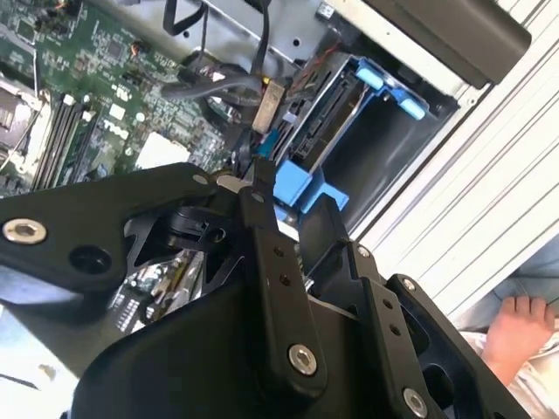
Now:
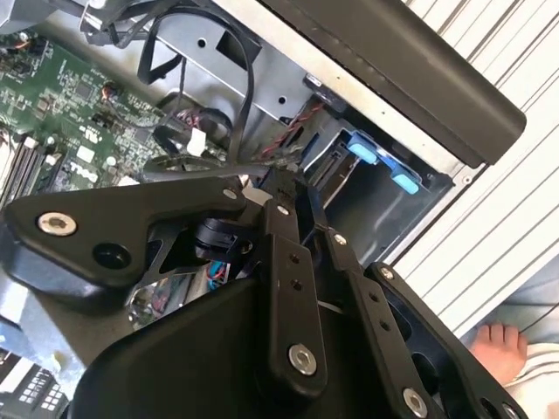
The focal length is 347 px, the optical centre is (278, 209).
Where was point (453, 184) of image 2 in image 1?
[458, 106]
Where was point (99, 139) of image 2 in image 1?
[129, 97]
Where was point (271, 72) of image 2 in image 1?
[285, 15]
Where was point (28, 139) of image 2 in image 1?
[67, 96]
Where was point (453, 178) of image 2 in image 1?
[458, 100]
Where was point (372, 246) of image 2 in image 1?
[382, 181]
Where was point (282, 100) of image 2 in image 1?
[296, 42]
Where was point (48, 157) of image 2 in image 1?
[84, 113]
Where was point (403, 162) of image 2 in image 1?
[410, 89]
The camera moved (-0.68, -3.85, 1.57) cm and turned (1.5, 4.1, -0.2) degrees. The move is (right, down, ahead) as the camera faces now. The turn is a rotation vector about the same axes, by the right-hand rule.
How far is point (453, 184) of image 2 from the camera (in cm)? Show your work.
Match in image 1: (458, 106)
Lens distortion: small
With the camera's turn undone = (458, 106) rotated by (-1.5, -4.1, 0.2) degrees = (427, 120)
Shift in y = 120 - 184 = -64 px
Pixels from centre = 120 - 209 = -89 px
Depth = (focal length · move down - pixels from centre · move ahead) / shift = (347 · (-3.85) - (-89) · 1.57) / (-64) = (-1335.95 - (-139.73)) / (-64) = -1196.22 / (-64) = 18.7 cm
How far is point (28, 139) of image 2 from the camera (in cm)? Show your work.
Match in image 1: (67, 96)
Lens distortion: small
With the camera's turn undone = (67, 96) rotated by (-1.5, -4.1, 0.2) degrees = (34, 100)
Shift in y = 100 - 139 = -39 px
Pixels from centre = 100 - 209 = -109 px
Depth = (focal length · move down - pixels from centre · move ahead) / shift = (347 · (-3.85) - (-109) · 1.57) / (-39) = (-1335.95 - (-171.13)) / (-39) = -1164.82 / (-39) = 29.9 cm
